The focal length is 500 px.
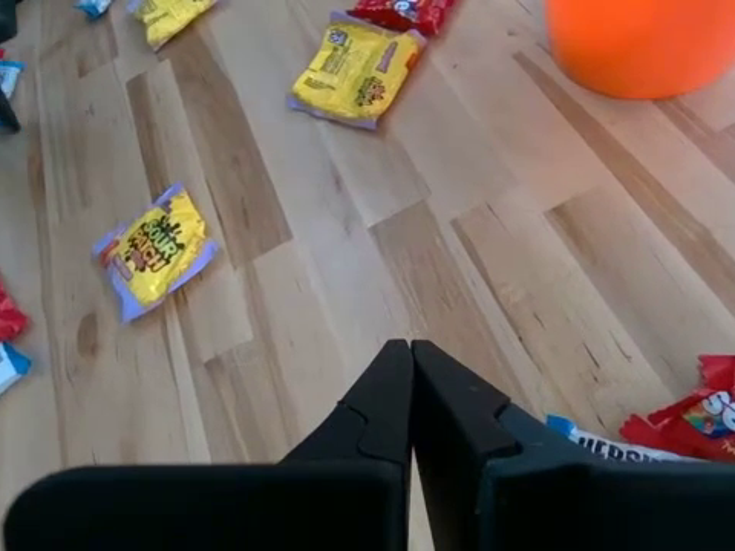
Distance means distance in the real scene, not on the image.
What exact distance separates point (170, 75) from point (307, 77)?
13.7cm

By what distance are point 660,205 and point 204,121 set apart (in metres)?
0.31

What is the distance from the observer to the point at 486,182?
29.1cm

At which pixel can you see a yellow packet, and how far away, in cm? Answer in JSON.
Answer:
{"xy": [156, 251], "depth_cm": 32.5}

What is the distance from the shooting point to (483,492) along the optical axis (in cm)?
6.0

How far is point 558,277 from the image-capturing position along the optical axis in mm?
257

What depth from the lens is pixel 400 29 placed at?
1.155ft

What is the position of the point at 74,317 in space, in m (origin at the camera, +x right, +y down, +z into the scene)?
(-0.200, 0.029, 0.337)

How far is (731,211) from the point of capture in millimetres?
246

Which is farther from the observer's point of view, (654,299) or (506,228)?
(506,228)

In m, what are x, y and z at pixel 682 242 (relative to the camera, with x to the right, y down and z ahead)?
(0.157, -0.016, 0.247)

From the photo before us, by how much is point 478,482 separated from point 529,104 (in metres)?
0.29

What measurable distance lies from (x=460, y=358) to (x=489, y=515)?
0.20m

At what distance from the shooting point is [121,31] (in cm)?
46.1

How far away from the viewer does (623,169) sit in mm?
271

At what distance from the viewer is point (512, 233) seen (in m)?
0.27

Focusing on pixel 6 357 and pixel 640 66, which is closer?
pixel 640 66
